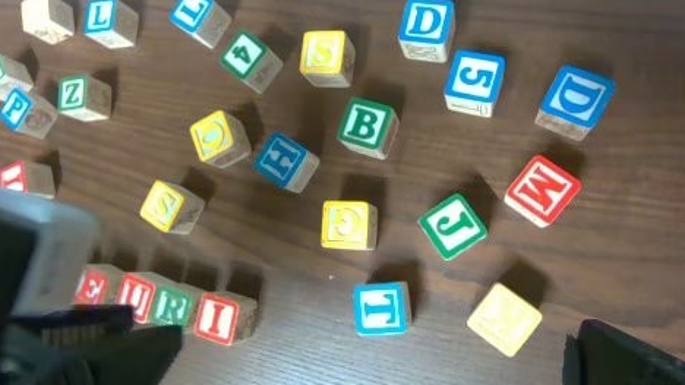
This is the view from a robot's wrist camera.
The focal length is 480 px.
I'm about to grab the yellow cube at (504, 321). How wide is it? Round it. 0.03m
Does a 0.08m opening suffice to grasp the green cube at (368, 132) across its width? yep
Measure the straight-line distance from the green cube at (368, 132) to the blue cube at (474, 79). Round it. 0.07m
Depth to the blue cube at (474, 79), please. Round it. 0.29m
